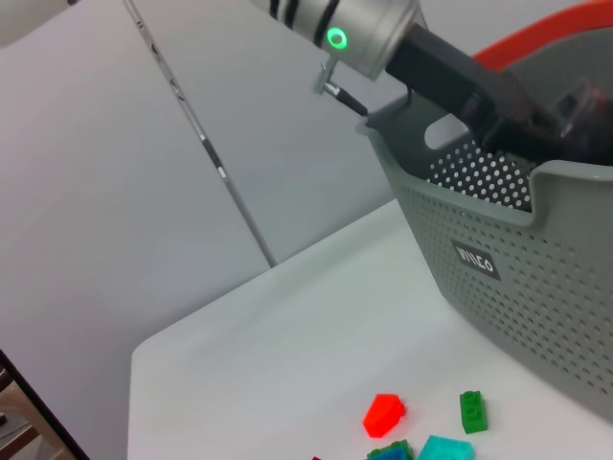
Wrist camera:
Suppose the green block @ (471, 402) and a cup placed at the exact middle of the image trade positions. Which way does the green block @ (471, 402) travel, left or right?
left
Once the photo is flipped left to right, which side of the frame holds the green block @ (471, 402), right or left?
left
